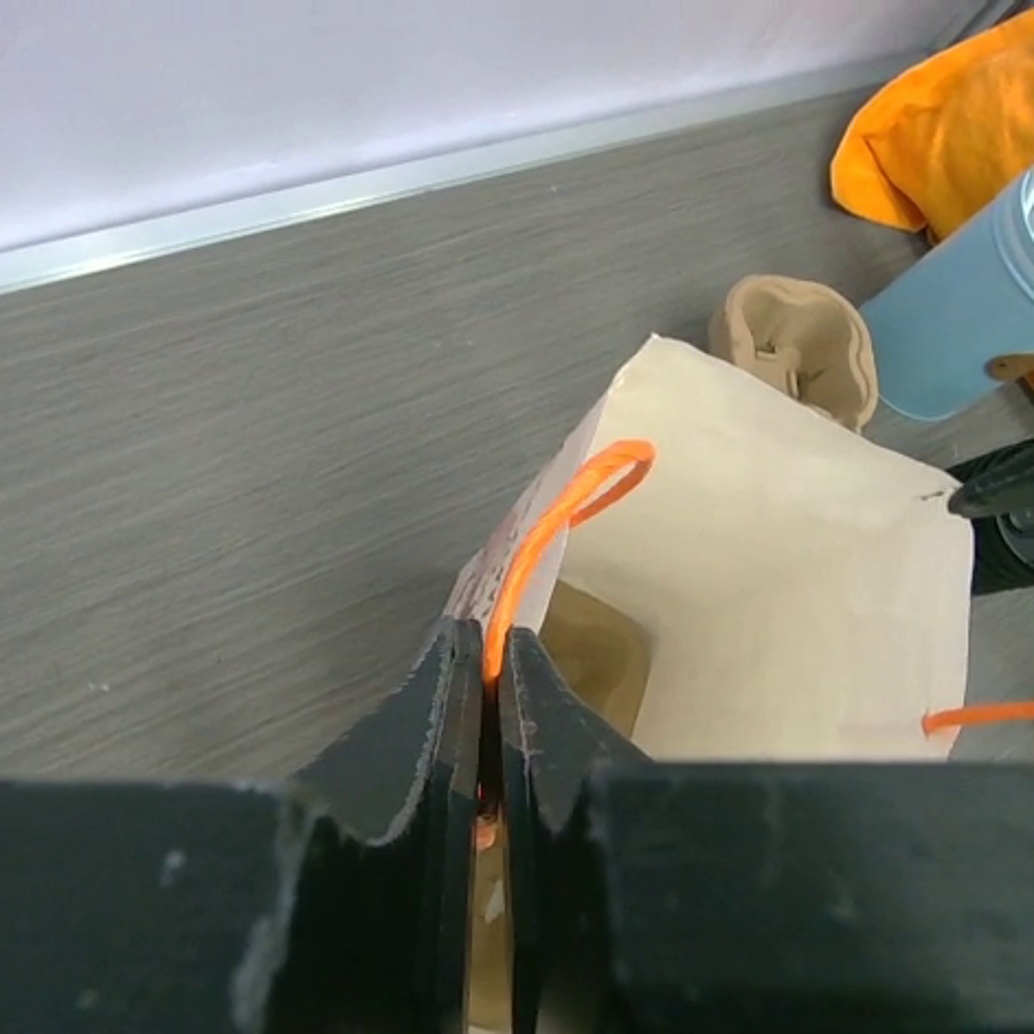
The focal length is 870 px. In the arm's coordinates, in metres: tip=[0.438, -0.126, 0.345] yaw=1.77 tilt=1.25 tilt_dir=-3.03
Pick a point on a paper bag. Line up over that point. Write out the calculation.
Paper bag: pixel (789, 596)
Going straight down, the gripper lands at: (330, 785)
Error right in the picture: about 0.143 m
Error up in the picture: about 0.053 m
Picture right, in the arm's axes = (cos(yaw), sin(yaw)) = (cos(1.77), sin(1.77)) = (-0.198, 0.980)
Picture up, in the arm's axes = (-sin(yaw), cos(yaw)) = (-0.980, -0.198)
Move = error right * picture right + error up * picture up = 0.143 * (-0.198, 0.980) + 0.053 * (-0.980, -0.198) = (-0.080, 0.130) m
Goal = tip + move = (0.438, -0.126) + (-0.080, 0.130) = (0.358, 0.004) m
Distance to move = sqrt((-0.080)^2 + 0.130^2) = 0.153 m
Lined up before moving (within 0.02 m)? 0.153 >= 0.02, so no
